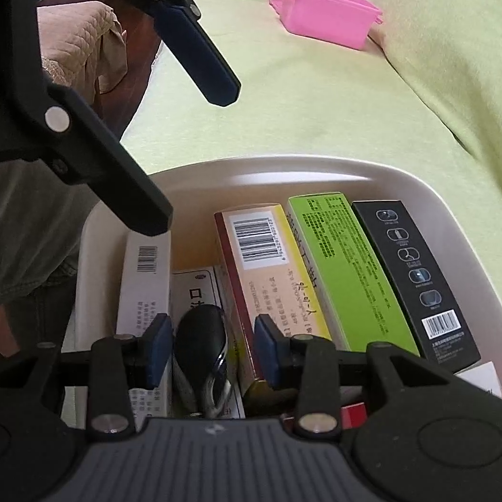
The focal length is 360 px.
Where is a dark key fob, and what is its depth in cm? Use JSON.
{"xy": [201, 333], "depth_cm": 18.9}
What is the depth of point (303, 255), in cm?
20.3
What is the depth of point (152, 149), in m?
0.407
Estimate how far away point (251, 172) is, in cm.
21.9
